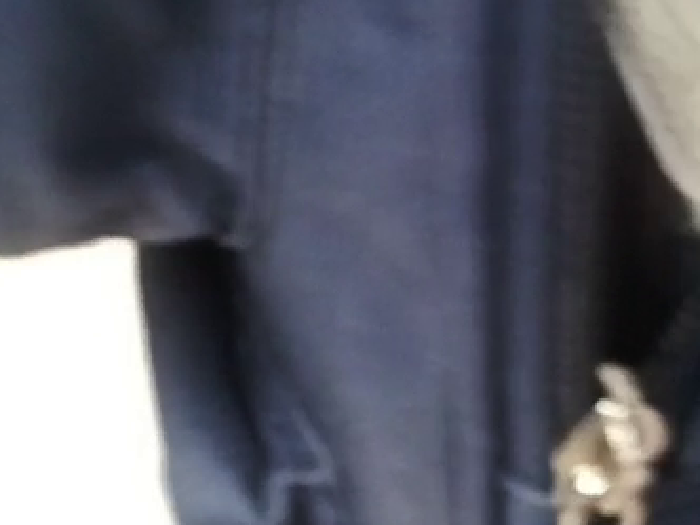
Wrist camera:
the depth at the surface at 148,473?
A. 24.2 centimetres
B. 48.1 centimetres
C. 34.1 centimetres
C.
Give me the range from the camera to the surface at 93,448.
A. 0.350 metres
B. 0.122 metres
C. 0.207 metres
A.
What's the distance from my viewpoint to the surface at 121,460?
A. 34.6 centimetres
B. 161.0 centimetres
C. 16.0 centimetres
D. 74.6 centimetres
A.
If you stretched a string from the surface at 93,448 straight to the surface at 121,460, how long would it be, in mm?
11 millimetres
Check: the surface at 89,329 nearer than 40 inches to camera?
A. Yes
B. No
A.
